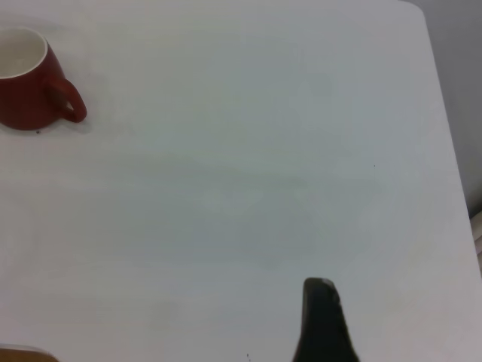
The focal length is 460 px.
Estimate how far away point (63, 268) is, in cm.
47.0
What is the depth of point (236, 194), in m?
0.529
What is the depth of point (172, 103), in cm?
58.9
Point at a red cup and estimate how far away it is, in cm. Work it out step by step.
Location: (38, 93)
Endpoints: (43, 37), (43, 127)
Span in the image = 127 - 37 = 90 px
Actual span: about 10.3 cm
Distance from the camera = focal length * actual span / span in the image = 460 * 10.3 / 90 = 52.6 cm
